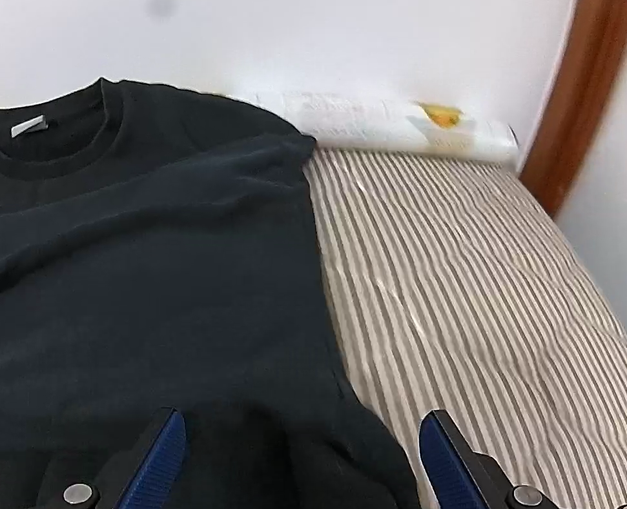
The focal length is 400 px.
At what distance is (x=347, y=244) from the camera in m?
0.30

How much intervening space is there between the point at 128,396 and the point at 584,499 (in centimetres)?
25.3

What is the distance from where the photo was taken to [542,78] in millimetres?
413

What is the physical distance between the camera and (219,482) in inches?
5.61

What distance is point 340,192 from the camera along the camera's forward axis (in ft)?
1.13

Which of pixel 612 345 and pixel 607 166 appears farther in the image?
pixel 607 166

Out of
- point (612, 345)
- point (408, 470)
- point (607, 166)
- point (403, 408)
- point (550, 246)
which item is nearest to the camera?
point (408, 470)

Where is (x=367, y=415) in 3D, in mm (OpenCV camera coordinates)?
(24, 68, 160)

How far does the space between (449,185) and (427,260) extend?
0.13 metres

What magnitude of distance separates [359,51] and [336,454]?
0.38 meters

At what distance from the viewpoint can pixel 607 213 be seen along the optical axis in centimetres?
38.4

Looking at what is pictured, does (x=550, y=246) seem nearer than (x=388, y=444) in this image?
No

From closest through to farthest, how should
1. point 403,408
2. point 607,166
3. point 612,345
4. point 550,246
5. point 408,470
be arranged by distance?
point 408,470 → point 403,408 → point 612,345 → point 550,246 → point 607,166

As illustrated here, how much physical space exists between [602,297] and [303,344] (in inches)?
11.36

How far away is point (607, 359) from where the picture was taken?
238mm

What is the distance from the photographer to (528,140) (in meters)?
0.47

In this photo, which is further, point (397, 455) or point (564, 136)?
point (564, 136)

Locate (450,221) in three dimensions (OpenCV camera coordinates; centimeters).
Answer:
(12.0, -3.1, 33.9)

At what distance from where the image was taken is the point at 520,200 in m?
0.39

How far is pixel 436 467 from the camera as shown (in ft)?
0.28

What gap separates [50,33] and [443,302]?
43.9 centimetres

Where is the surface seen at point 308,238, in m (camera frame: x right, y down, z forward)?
(-0.003, -0.010, 0.252)

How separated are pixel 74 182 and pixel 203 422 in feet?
0.83
